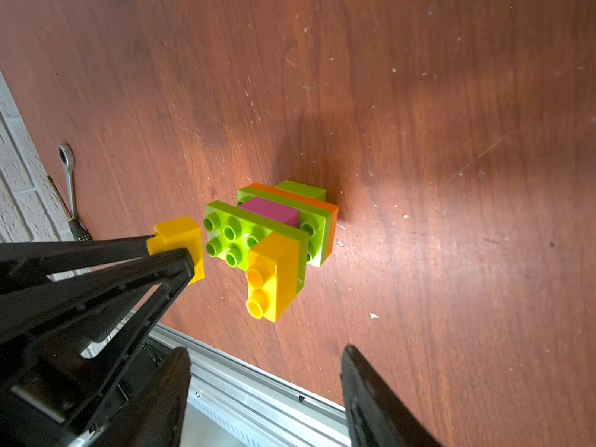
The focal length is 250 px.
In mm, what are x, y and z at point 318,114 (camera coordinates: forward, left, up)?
(157, -11, 63)

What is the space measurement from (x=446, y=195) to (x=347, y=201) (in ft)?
0.17

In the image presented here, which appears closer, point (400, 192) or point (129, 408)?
point (129, 408)

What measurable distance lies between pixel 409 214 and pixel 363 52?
0.09 m

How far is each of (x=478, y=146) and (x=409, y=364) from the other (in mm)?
140

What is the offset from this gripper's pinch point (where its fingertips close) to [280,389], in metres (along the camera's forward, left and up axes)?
(0.199, 0.010, -0.131)

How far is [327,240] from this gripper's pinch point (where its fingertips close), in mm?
72

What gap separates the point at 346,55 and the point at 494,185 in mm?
95

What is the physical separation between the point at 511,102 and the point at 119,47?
12.29 inches

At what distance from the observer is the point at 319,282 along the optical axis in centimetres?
20.4

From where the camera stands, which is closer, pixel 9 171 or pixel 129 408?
pixel 129 408

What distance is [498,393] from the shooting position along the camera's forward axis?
16.6 centimetres

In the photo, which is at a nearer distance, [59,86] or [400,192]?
[400,192]

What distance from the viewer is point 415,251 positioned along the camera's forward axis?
0.518ft

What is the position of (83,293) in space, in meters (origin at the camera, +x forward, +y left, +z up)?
(0.089, 0.085, -0.026)

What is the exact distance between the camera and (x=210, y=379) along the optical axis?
374mm

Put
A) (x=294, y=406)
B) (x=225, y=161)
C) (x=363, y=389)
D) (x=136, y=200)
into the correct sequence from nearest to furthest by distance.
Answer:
(x=363, y=389) < (x=225, y=161) < (x=294, y=406) < (x=136, y=200)

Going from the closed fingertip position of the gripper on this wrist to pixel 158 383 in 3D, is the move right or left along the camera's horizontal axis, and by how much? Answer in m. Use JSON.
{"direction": "left", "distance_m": 0.028}

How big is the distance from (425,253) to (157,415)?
0.15 m

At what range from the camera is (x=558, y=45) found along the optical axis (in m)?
0.11

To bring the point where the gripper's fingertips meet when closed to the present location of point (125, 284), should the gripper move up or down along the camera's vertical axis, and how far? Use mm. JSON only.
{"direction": "up", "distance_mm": 24}

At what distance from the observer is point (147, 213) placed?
31.1cm

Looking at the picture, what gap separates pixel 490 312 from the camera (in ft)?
0.49

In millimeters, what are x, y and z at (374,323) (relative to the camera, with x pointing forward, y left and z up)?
(192, -54, -68)

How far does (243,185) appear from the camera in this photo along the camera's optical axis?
0.681 ft

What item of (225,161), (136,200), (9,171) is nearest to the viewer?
(225,161)

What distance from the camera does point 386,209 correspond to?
15.7cm
